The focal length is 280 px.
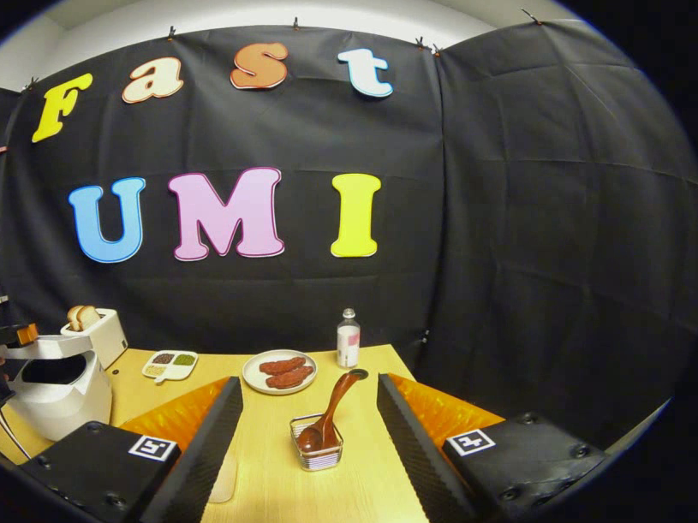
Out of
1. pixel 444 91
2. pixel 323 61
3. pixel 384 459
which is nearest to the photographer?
pixel 384 459

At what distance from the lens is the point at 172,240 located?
28.28 inches

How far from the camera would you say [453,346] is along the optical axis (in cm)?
90.7

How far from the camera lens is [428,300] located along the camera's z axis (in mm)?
1005

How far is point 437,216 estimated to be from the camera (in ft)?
3.10

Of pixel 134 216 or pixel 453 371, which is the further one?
pixel 453 371

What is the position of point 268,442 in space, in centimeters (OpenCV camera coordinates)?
(-13.9, 40.7, 41.1)

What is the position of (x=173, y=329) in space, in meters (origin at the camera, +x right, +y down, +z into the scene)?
(-0.589, 0.274, 0.770)

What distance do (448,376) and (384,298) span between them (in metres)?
0.43

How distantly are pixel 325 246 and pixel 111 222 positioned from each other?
73.8cm

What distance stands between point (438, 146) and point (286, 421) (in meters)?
1.06

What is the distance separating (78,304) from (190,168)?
732 mm

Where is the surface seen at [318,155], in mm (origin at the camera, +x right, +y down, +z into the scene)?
(-86, -373, 789)

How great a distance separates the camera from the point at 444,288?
96.4 cm

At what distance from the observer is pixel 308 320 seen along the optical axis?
887 millimetres

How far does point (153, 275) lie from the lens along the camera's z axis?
719mm

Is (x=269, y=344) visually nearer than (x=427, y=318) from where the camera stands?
Yes

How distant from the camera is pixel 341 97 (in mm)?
768

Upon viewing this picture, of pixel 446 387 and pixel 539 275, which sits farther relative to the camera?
pixel 446 387

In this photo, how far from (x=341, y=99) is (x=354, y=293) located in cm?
74.5

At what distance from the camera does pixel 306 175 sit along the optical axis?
0.79m

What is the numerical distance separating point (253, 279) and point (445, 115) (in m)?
0.98

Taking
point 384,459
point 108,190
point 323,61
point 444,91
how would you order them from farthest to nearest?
point 444,91 > point 323,61 > point 108,190 > point 384,459
